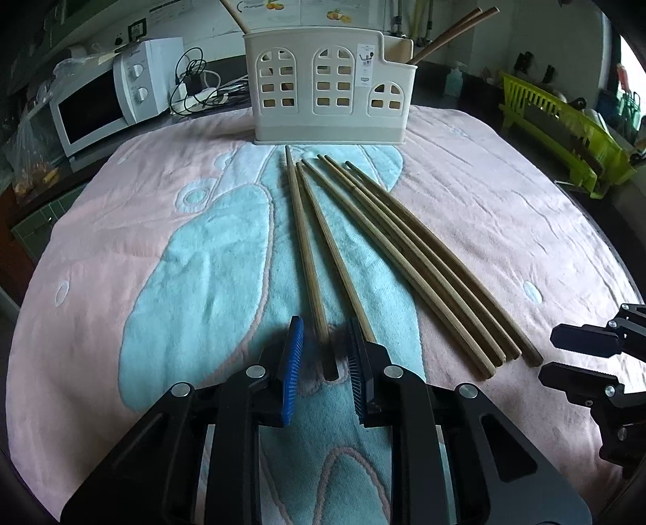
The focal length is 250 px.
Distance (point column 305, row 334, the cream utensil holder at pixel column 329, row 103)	9.4 in
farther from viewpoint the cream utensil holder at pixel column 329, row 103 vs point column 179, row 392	the cream utensil holder at pixel column 329, row 103
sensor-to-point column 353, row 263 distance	6.1 in
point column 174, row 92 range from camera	17.6 in
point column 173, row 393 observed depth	2.4 in
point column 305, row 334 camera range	5.0 in
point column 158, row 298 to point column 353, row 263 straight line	5.1 in
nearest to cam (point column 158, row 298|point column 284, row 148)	point column 158, row 298
